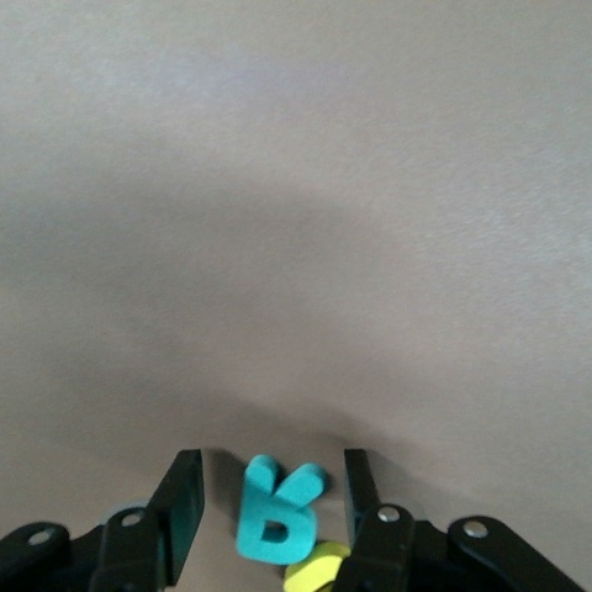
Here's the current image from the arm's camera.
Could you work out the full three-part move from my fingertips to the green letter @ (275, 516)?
0.002 m to the right / 0.010 m down / 0.010 m back
